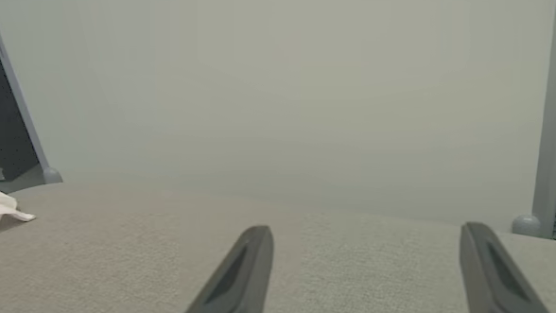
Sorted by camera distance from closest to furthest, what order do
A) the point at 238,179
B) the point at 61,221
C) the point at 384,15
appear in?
the point at 61,221 → the point at 384,15 → the point at 238,179

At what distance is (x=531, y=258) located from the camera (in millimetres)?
344

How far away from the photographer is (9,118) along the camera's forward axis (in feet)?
5.132

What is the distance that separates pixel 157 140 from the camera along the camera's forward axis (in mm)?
909

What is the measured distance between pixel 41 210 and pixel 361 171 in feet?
1.410

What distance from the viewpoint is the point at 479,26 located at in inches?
22.72

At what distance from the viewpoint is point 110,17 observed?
0.847m

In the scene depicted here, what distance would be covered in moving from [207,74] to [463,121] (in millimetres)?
417

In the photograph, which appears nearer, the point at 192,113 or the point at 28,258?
the point at 28,258

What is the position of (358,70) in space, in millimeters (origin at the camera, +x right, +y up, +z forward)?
(117, 124, 677)

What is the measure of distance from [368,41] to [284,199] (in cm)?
31.3

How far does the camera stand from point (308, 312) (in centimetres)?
30.8

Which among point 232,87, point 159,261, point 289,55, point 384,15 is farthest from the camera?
point 232,87

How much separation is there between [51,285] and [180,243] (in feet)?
0.331

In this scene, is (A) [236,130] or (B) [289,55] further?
(A) [236,130]

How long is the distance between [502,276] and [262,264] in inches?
1.91

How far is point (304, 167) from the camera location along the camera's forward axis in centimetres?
78.3

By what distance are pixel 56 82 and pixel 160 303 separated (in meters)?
0.744

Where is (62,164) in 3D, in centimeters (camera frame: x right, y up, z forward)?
(-44.2, -2.0, 106.0)

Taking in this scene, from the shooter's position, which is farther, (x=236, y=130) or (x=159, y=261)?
(x=236, y=130)

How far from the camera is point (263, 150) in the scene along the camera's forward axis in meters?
0.810

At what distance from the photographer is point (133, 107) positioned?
90.2 cm

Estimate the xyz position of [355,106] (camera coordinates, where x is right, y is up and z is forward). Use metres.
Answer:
(0.115, 0.075, 0.699)
